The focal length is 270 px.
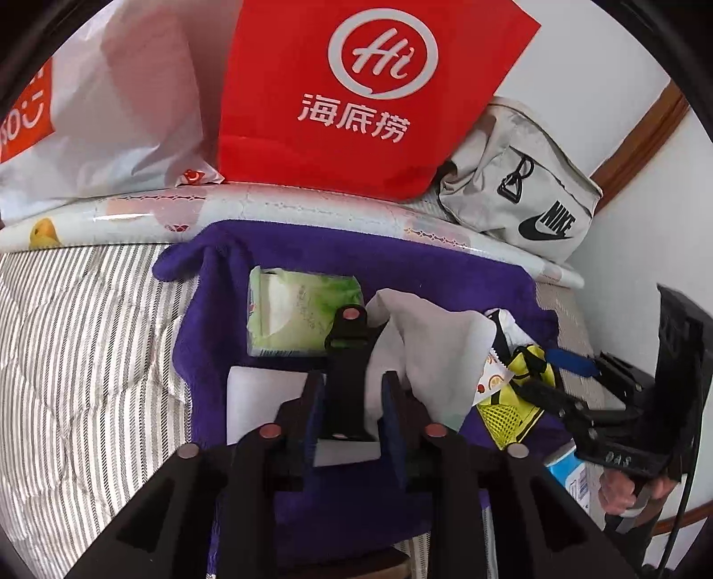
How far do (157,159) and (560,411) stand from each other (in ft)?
1.123

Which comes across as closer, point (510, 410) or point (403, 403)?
point (403, 403)

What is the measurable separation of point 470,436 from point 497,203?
257 mm

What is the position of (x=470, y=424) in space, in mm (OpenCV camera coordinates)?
(97, 94, 196)

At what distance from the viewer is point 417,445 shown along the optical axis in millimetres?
68

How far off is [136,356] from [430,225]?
267mm

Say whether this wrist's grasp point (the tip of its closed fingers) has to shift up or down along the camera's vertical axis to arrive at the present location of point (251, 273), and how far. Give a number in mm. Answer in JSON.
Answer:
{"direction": "up", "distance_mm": 57}

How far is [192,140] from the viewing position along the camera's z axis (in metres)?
0.175

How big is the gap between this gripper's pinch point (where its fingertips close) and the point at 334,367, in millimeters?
13

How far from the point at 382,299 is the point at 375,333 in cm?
2.2

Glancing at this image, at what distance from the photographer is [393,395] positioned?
0.095 metres

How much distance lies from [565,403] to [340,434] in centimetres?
14.6

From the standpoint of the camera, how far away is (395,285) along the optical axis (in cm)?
23.2

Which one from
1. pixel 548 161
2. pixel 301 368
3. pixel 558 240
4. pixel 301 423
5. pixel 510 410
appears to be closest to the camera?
pixel 301 423

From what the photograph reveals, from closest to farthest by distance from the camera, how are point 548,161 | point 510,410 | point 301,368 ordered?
point 301,368, point 510,410, point 548,161

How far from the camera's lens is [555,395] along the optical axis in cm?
14.3

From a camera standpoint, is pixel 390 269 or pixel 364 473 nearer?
pixel 364 473

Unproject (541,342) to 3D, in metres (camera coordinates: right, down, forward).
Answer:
(0.207, 0.036, 0.247)

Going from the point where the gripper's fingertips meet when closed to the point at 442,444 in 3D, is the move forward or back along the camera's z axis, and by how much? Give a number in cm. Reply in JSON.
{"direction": "back", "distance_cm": 6.6}

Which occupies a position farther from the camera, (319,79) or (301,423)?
(319,79)

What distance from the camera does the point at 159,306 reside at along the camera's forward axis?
158mm

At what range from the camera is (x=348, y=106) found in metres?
0.179

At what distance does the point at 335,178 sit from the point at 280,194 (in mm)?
78

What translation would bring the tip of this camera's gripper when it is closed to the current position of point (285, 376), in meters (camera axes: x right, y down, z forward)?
(-0.033, -0.001, 0.001)

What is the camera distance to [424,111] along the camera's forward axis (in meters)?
0.188

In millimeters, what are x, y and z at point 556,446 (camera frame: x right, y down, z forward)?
(193, 130, 180)

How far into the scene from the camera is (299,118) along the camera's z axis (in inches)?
7.22
